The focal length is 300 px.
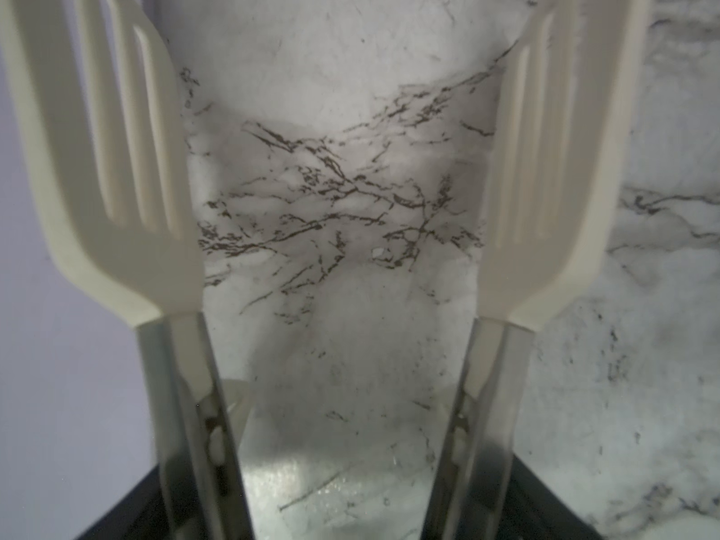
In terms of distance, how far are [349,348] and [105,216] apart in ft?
0.257

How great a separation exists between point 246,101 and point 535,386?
14.2cm

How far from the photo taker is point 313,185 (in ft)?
0.354

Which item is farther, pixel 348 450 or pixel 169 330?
pixel 348 450

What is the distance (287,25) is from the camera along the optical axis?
107 millimetres

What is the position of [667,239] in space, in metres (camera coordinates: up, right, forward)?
(0.010, 0.110, 0.115)

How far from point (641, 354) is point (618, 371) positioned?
0.033 ft

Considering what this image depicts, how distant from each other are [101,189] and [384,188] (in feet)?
0.265

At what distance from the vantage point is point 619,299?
114 millimetres

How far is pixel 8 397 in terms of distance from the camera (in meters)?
0.100

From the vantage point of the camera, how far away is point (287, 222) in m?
0.108

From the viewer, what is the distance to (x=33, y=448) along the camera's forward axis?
10.0 cm

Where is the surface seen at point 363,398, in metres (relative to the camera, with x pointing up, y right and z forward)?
(-0.043, 0.001, 0.110)

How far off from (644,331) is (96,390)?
0.194 m

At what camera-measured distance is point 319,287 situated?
10.8cm

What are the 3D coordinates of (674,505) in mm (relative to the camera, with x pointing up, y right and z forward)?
(-78, 110, 116)

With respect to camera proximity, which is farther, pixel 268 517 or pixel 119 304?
pixel 268 517

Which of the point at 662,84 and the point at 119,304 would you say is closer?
the point at 119,304

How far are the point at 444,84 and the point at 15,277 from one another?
165mm

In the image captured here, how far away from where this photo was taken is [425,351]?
0.363 feet

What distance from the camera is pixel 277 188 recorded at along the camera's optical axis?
0.352 ft
